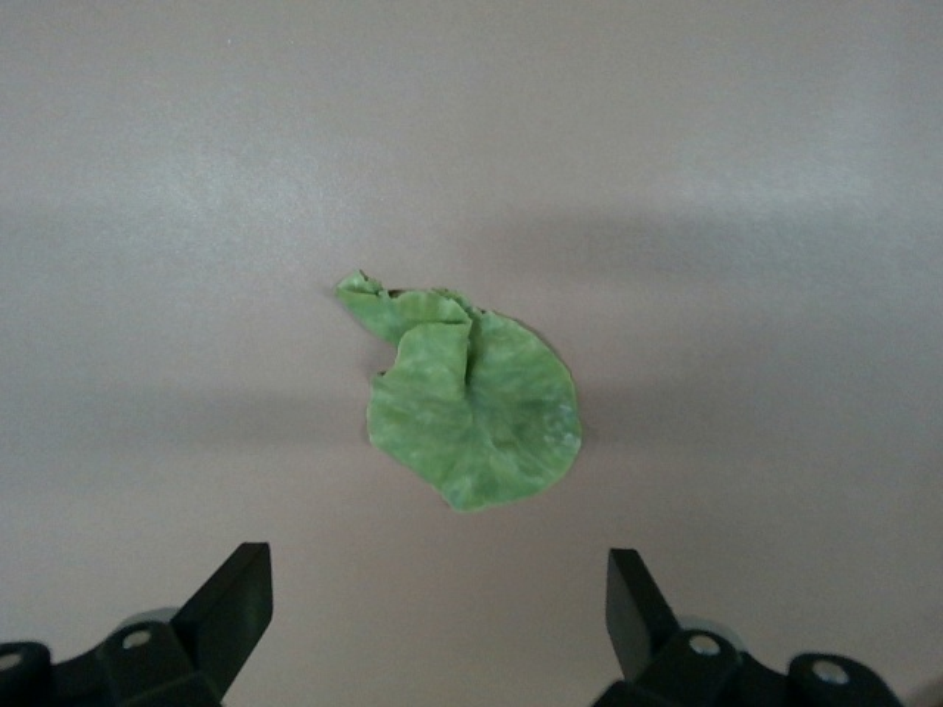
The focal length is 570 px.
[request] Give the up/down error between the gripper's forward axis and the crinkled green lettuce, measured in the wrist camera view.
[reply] 24mm up
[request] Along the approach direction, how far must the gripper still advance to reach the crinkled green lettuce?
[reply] around 140mm
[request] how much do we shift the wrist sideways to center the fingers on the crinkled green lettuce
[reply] 9mm right
